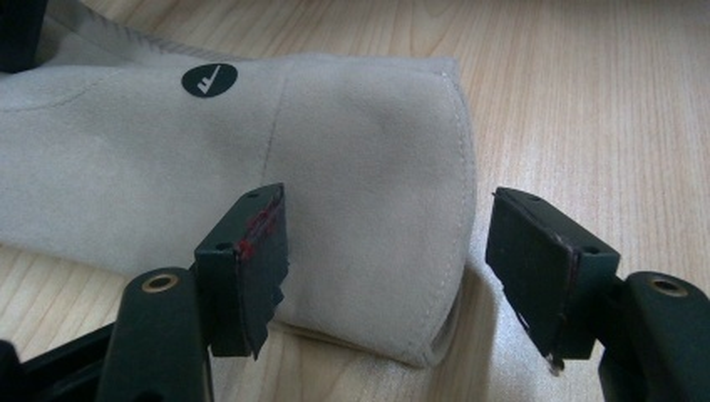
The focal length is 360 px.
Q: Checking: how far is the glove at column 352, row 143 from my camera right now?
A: approximately 4.2 in
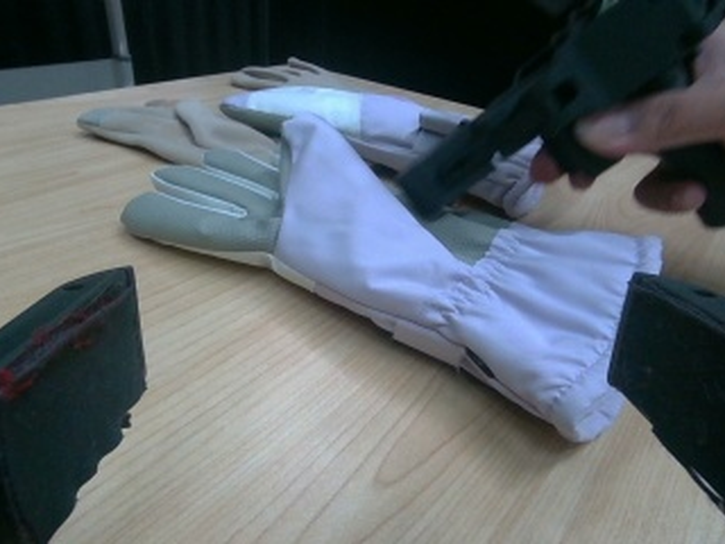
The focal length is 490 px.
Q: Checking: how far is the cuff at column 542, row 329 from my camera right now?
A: approximately 6.9 in
